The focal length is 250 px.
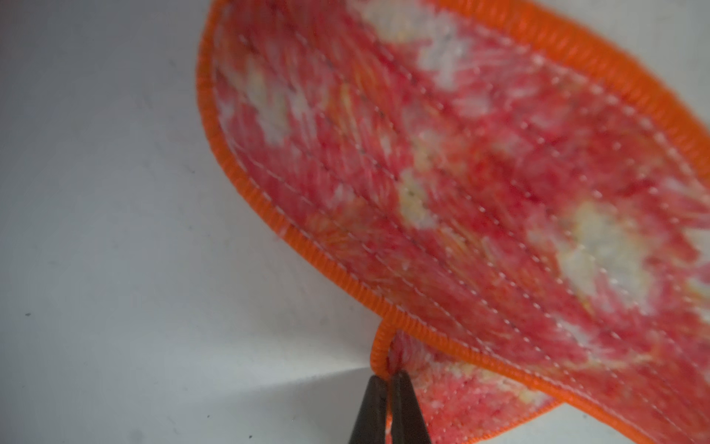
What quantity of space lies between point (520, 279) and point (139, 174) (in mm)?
119

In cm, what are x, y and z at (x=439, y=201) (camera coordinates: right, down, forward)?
(1.8, -0.8, 6.5)

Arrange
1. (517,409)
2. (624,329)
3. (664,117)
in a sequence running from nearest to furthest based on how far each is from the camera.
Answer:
(664,117) → (624,329) → (517,409)

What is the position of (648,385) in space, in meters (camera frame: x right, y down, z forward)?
(0.092, 0.047, 0.082)

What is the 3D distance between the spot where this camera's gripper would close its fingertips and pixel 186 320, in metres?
0.079

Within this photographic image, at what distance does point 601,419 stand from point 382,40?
13.3cm

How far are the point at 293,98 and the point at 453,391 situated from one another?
109mm

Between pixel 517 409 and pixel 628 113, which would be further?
pixel 517 409

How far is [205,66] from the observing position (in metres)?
0.062

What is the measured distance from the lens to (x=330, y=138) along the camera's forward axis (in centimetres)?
6.2

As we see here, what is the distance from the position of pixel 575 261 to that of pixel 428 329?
4.7 cm

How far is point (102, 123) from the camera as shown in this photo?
74mm

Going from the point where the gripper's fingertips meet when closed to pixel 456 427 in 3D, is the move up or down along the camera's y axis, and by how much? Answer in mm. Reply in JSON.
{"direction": "down", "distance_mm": 27}

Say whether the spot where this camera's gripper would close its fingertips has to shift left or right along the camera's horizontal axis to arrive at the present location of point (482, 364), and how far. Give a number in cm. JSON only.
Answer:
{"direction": "right", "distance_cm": 3.9}

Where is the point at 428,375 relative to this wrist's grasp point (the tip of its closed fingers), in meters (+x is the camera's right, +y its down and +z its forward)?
(0.021, 0.001, 0.001)

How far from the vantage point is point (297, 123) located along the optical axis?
0.062 meters

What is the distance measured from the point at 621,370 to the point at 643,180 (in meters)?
0.062

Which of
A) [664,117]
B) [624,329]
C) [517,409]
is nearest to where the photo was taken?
[664,117]

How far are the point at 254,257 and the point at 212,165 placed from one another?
31mm

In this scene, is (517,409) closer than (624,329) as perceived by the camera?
No

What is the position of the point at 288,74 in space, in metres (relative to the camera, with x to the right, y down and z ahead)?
(-0.020, -0.035, 0.059)

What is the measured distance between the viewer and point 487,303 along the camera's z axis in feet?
0.263

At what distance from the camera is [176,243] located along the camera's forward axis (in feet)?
0.281

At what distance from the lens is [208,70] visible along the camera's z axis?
2.45 inches

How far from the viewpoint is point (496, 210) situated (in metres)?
0.063

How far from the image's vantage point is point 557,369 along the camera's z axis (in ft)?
0.279

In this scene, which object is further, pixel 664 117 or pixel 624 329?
pixel 624 329
